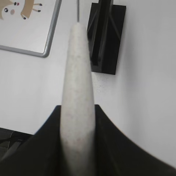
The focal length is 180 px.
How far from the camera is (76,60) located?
0.360ft

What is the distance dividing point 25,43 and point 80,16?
145mm

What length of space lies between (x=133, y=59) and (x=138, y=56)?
0.014 metres

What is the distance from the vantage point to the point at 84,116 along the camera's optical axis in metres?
0.092

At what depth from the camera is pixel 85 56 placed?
0.115 m

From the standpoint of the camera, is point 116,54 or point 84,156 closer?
point 84,156

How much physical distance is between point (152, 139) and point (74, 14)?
12.93 inches

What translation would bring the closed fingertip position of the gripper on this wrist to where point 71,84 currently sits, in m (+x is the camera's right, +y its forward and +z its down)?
(-0.003, -0.021, -0.023)

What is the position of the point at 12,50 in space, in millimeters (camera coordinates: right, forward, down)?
(-180, 422, -91)

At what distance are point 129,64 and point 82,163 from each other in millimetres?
341

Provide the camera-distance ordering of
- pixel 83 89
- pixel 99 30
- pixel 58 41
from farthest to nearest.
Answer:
pixel 58 41, pixel 99 30, pixel 83 89

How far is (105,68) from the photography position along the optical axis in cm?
40.0

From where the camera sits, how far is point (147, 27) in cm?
40.2

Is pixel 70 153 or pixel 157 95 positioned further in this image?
pixel 157 95

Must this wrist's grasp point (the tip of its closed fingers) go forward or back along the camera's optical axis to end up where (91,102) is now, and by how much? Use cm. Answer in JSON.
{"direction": "back", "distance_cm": 2.1}

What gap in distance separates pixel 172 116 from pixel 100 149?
1.134ft

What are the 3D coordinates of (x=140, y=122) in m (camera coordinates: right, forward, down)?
(0.111, 0.390, 0.072)

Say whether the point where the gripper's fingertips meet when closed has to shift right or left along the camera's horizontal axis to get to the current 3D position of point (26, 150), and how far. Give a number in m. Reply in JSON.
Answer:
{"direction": "left", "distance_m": 0.017}

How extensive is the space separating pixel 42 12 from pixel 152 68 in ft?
0.928

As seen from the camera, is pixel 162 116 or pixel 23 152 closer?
pixel 23 152

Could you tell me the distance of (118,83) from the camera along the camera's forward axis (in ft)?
1.311

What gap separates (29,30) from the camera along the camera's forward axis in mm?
421

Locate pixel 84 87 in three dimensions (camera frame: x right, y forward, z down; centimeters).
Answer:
(-0.2, 10.1, 0.0)

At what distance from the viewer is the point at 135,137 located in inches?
15.33

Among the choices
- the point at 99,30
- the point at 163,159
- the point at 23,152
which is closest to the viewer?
the point at 23,152

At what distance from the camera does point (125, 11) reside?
40.9cm

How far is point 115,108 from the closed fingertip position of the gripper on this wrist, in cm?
28.4
